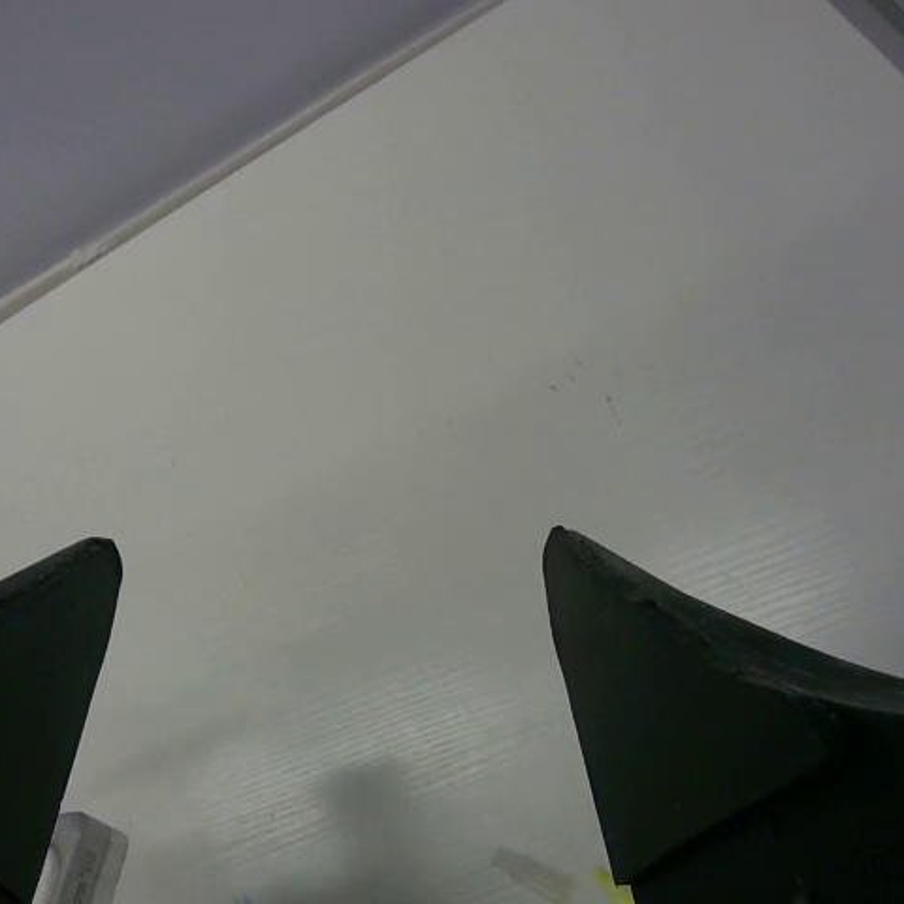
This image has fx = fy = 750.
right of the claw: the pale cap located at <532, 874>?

Yes

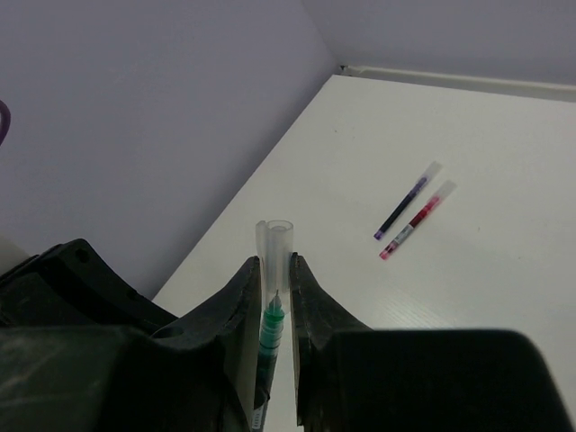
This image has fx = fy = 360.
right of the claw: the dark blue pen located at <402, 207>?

Yes

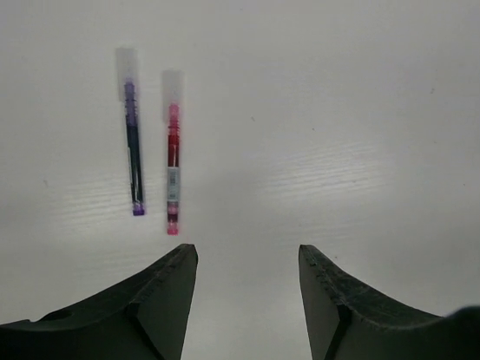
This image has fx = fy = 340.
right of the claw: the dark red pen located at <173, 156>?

No

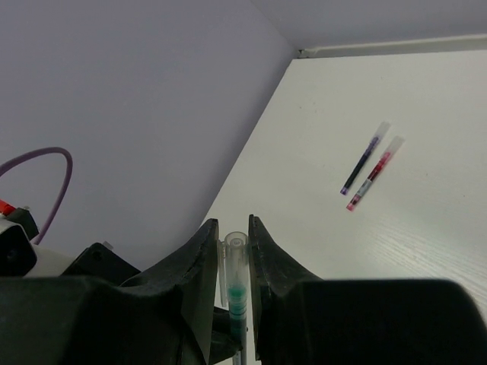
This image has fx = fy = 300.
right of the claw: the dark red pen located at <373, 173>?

Yes

